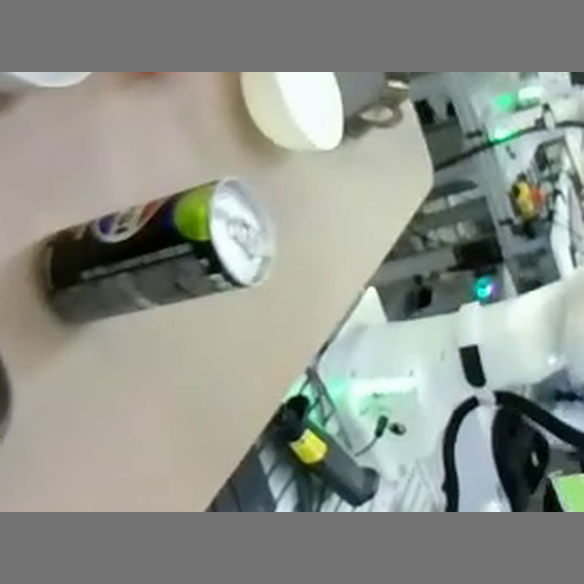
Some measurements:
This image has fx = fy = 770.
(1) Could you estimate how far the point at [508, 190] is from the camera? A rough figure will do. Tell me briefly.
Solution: 3294 mm.
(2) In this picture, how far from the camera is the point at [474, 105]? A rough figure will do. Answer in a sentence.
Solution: I'd say 2925 mm.
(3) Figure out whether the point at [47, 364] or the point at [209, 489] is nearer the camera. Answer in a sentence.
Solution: Pretty sure it's the point at [47, 364].
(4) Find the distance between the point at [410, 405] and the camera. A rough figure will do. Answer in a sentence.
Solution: The point at [410, 405] sits about 1104 mm away.
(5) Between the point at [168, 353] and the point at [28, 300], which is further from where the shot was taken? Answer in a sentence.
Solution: I think the point at [168, 353].
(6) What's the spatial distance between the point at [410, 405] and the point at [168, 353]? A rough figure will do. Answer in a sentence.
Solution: It's about 654 mm.
